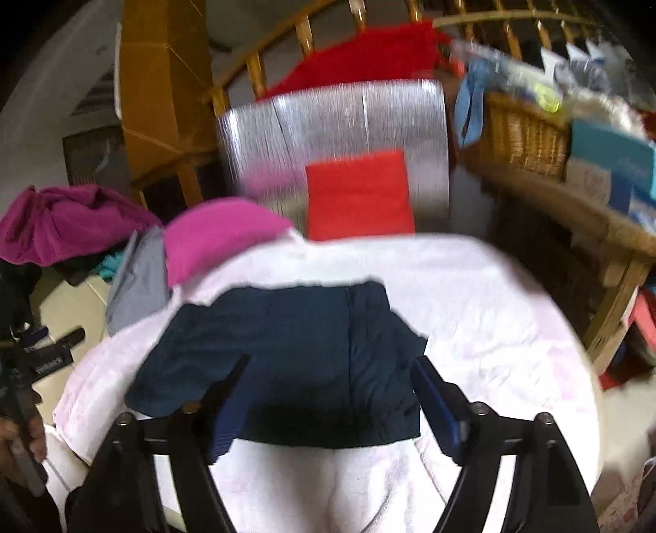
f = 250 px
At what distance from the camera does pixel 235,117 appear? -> 33.9 in
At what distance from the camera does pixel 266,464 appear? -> 10.3 in
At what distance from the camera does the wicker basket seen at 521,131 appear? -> 16.7 in
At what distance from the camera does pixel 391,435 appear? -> 10.2 in
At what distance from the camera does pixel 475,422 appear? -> 2.5 in
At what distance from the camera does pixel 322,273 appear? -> 26.1 in
